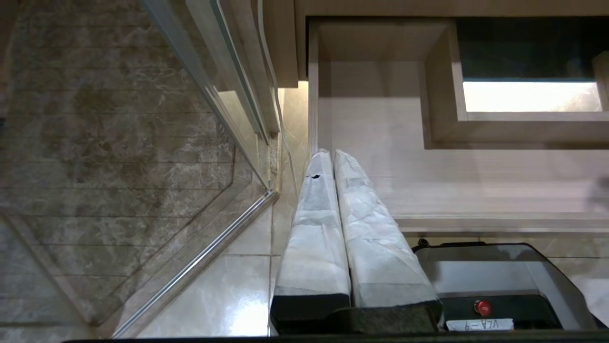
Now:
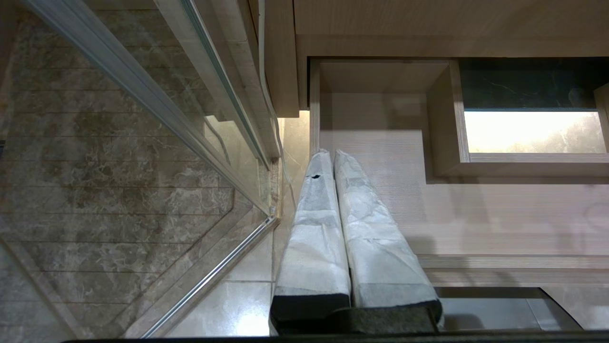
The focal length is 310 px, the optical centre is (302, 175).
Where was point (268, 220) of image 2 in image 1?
[267, 193]
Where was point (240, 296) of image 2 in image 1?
[238, 270]
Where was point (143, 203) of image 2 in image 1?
[142, 178]
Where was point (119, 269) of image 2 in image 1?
[118, 242]
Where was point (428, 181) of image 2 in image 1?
[426, 146]
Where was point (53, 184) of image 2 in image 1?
[53, 159]
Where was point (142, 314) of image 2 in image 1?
[140, 286]
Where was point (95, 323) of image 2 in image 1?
[95, 295]
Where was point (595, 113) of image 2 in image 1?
[594, 83]
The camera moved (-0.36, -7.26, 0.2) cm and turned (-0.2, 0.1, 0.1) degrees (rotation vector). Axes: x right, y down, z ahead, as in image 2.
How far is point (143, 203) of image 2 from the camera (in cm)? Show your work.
Same point in image 1: (142, 178)
Lens distortion: small
With the camera's turn undone = (142, 178) rotated by (0.2, -0.1, -0.1) degrees = (141, 177)
Disparity in y = 177 - 203 = -26 px
Pixels from centre = 177 - 175 = 2 px
Depth = (focal length · move down - pixels from centre · move ahead) / disparity = (310 · (-7.26) - 2 · 0.2) / (-26) = (-2250.6 - 0.4) / (-26) = -2251 / (-26) = 86.6 cm
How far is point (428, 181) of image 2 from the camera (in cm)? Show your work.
Same point in image 1: (426, 146)
Lens distortion: small
With the camera's turn undone = (426, 146) rotated by (0.2, -0.1, -0.1) degrees = (425, 145)
Disparity in y = 145 - 181 = -36 px
Pixels from centre = 145 - 175 = -30 px
Depth = (focal length · move down - pixels from centre · move ahead) / disparity = (310 · (-7.26) - (-30) · 0.2) / (-36) = (-2250.6 - (-6)) / (-36) = -2244.6 / (-36) = 62.3 cm
